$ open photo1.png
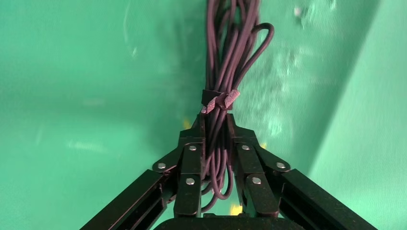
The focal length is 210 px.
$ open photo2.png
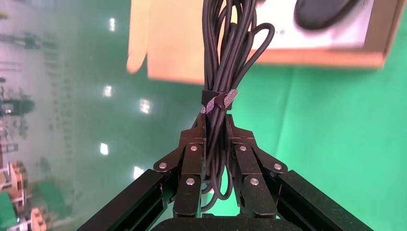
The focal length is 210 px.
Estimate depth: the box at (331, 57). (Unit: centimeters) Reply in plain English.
Looks like 24.3 cm.
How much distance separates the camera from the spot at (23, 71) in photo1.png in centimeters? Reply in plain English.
Looks like 16.9 cm.
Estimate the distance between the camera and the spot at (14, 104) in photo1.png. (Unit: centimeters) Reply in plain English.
Close to 17.5 cm.
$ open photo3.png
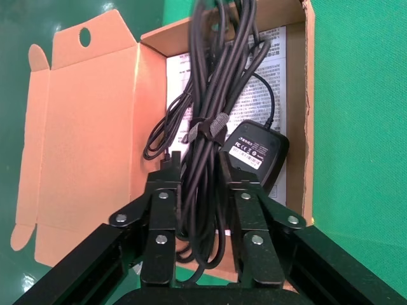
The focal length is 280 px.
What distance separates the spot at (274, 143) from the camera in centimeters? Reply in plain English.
Maybe 21.7 cm.
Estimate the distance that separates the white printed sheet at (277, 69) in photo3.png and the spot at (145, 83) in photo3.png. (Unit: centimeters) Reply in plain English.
Around 12.0 cm.
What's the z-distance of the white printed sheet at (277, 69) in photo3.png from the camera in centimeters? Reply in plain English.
24.0 cm or so.
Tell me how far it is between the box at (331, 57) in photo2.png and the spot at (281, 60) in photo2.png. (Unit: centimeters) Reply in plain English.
That's roughly 5.8 cm.
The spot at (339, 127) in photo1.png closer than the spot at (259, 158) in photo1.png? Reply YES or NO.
NO.
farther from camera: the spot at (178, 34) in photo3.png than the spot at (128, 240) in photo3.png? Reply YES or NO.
YES.
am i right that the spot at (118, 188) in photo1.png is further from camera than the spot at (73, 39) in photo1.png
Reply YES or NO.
YES.
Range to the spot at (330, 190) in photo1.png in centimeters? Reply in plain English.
I'd say 18.6 cm.
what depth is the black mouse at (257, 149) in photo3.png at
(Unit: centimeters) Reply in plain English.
22.1 cm.
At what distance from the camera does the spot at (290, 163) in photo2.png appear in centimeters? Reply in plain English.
That's 29.0 cm.
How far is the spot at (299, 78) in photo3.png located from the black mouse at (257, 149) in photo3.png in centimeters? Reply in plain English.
Straight line: 6.8 cm.
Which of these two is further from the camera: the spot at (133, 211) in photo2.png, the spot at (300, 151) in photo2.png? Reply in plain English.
Looks like the spot at (300, 151) in photo2.png.
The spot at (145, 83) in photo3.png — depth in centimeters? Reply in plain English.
About 26.3 cm from the camera.
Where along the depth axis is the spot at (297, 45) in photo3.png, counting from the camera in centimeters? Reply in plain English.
Approximately 23.2 cm.
